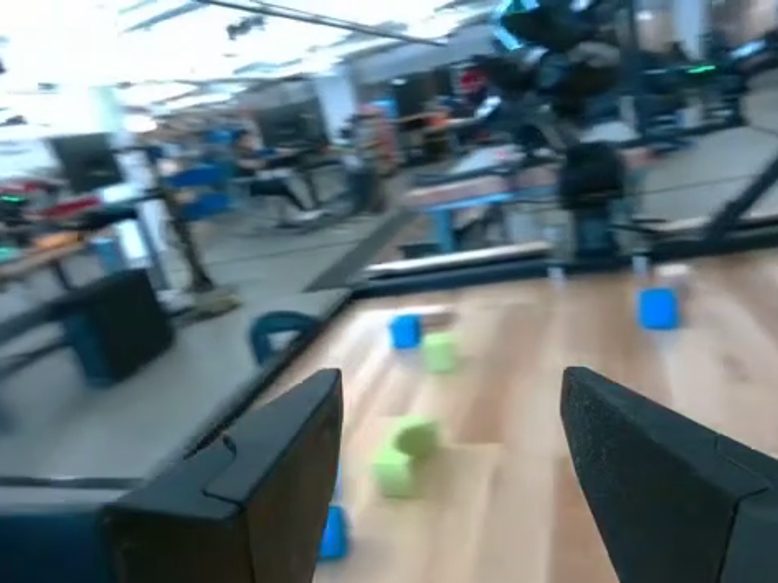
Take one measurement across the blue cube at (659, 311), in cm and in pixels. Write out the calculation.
Physical size ≈ 4.1 cm
Opposite edges: (659, 288), (659, 329)
Size in pixels = 329 - 288 = 41 px
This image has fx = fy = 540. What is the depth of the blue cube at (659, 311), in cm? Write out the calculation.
Depth = focal length · physical size / size in pixels = 540 · 4.1 / 41 = 54.0 cm
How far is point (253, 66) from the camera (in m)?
5.108
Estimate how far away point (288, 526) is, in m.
0.071
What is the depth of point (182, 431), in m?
2.574
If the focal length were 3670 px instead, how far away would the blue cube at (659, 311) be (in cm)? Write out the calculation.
Depth = focal length · physical size / size in pixels = 3670 · 4.1 / 41 = 367.0 cm
